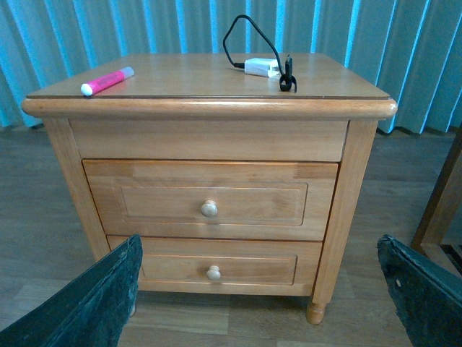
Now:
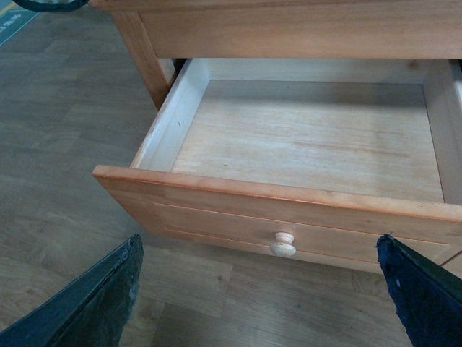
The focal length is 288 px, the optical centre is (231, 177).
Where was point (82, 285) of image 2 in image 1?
on the gripper
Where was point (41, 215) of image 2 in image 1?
out of view
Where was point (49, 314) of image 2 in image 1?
on the gripper
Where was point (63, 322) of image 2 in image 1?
on the gripper
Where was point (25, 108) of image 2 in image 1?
out of view
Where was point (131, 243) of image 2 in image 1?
on the gripper
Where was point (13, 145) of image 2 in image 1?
out of view
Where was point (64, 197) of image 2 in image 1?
out of view
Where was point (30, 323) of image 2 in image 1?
on the gripper
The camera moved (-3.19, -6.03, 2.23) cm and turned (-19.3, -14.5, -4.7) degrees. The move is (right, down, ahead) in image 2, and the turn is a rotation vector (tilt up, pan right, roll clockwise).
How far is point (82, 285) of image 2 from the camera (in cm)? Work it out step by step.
Same point in image 1: it moves with the camera, so can't triangulate
Depth by eye ≈ 7.3 cm
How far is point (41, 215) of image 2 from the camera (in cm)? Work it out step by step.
Same point in image 1: out of view, so can't triangulate
Depth by eye ≈ 78.7 cm
